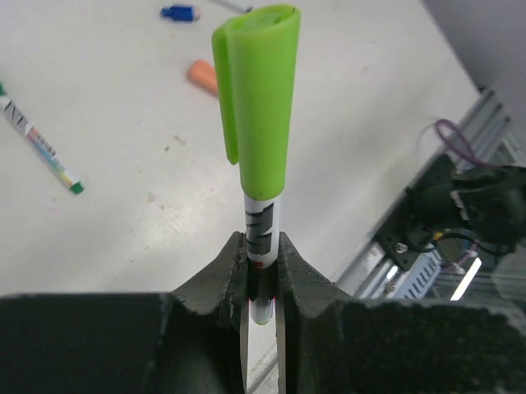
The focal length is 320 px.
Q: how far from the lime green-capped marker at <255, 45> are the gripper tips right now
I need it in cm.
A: 11 centimeters
